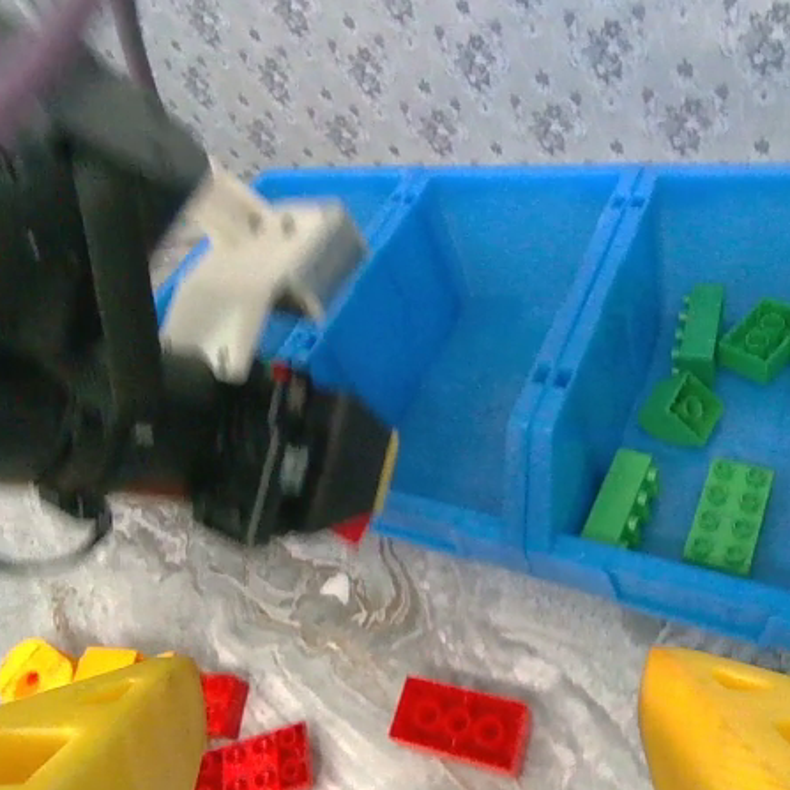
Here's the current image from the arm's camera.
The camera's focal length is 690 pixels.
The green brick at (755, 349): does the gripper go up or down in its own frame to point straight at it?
In the gripper frame, pointing straight at the green brick at (755, 349) requires the gripper to move down.
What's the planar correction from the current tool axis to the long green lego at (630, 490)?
The sideways and vertical offset from the gripper's axis to the long green lego at (630, 490) is 11.5 cm to the right and 11.7 cm down.
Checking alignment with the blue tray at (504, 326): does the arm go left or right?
My answer: right.
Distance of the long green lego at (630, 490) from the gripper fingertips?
approx 29.7 cm
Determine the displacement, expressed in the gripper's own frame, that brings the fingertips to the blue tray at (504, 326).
The TCP reaches the blue tray at (504, 326) after a tool-frame translation of 6.8 cm to the right, 8.2 cm down and 43.1 cm forward.
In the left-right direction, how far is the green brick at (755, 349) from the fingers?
Roughly 20.5 cm to the right for the green brick at (755, 349).
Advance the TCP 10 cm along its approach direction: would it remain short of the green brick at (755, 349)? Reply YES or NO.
YES.
